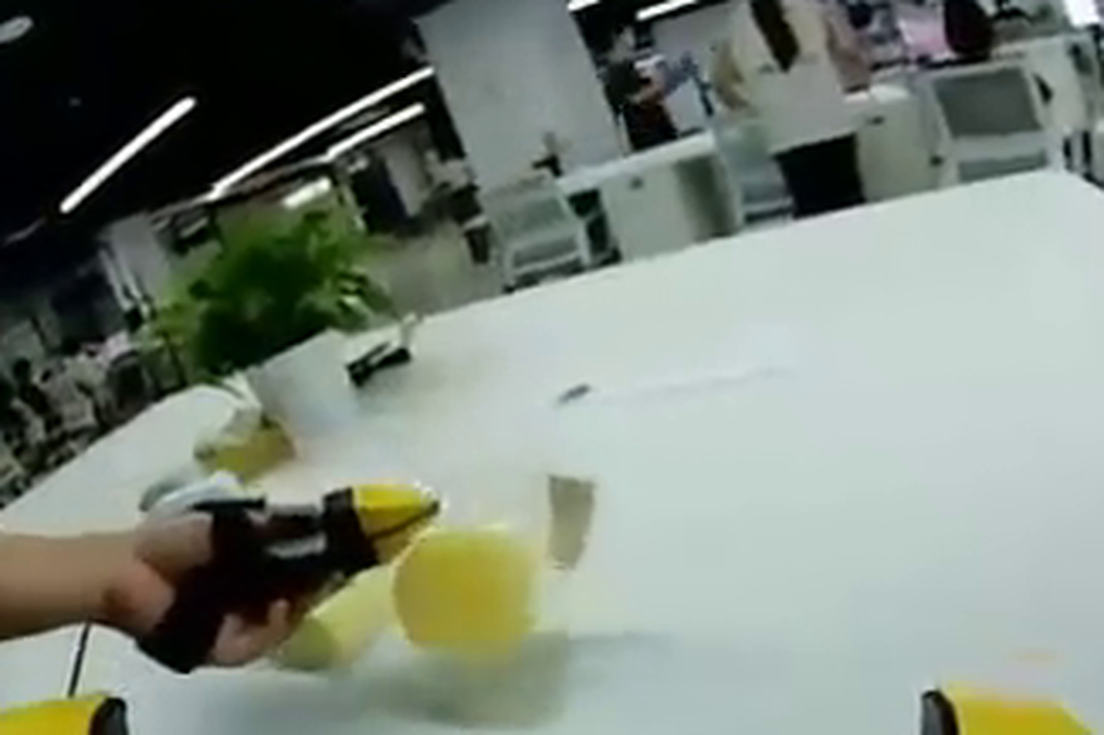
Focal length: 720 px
In this image, the depth of the potted plant is roughly 90.9 cm.
Of the yellow silicone block at <336, 631> and the plant pot, the one with the larger depth is the plant pot.
From the image, the width of the round yellow block at <465, 580> is estimated at 7.8 cm.
The round yellow block at <465, 580> and the yellow silicone block at <336, 631> are 13.9 cm apart.
